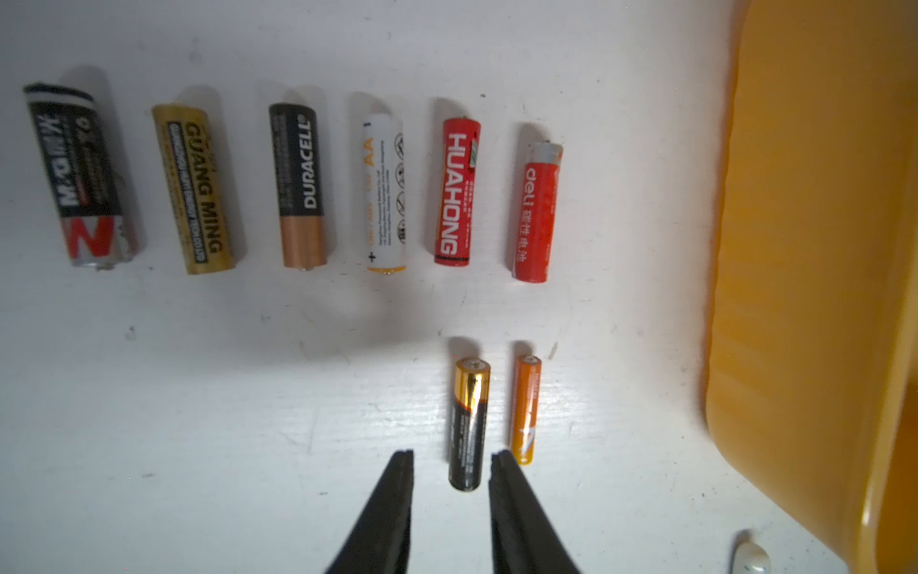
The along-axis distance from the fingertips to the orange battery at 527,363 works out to 4.0 cm.
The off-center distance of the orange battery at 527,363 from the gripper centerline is 2.9 cm to the right.
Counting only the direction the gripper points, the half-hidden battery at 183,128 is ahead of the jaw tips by 4.1 cm.
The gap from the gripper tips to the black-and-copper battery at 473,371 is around 3.4 cm.
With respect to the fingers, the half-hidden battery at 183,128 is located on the left.
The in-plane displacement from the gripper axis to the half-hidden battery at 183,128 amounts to 8.0 cm to the left and 8.3 cm up.
